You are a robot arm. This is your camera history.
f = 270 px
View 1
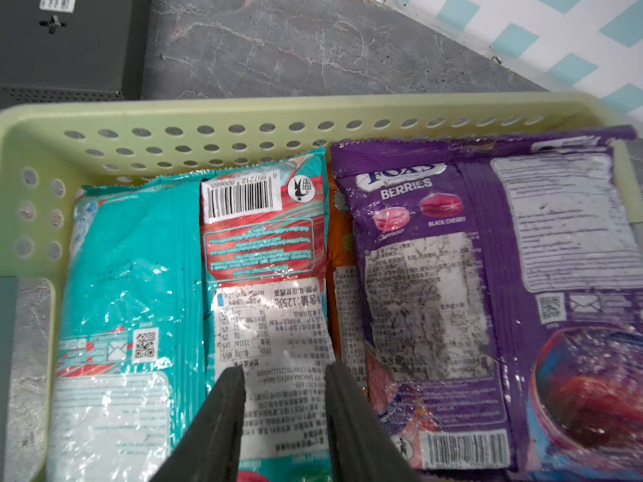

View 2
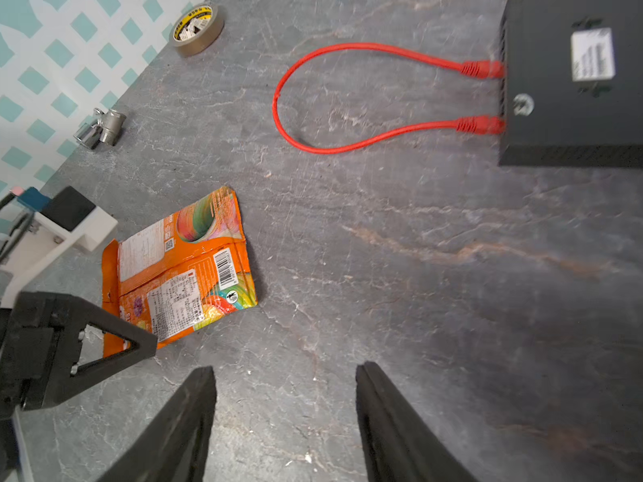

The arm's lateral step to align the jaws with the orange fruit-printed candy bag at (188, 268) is 10 cm to the left.
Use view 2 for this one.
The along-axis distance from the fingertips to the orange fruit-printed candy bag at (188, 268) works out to 17 cm.
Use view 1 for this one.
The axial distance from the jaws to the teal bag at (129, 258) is 4 cm.
